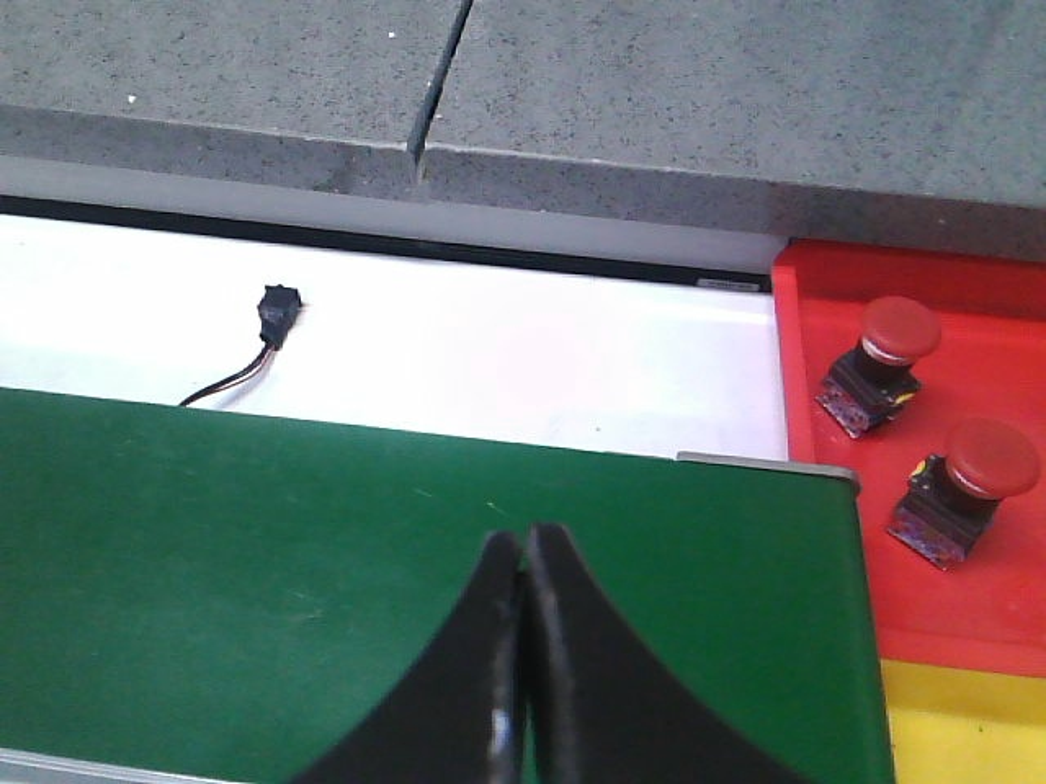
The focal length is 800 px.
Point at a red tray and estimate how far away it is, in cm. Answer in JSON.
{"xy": [974, 616], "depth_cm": 38.2}
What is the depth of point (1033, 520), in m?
0.412
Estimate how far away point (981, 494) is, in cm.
34.7
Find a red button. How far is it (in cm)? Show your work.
Location: (992, 461)
Edge pixels: (993, 420), (993, 498)
Apparent size = 498 - 420 = 78 px
Real size ≈ 3.6 cm
Distance from the camera = focal length · real size / apparent size = 800 · 3.6 / 78 = 36.9 cm
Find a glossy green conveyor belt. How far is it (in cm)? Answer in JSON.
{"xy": [223, 583], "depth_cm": 31.7}
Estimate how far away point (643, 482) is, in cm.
34.6
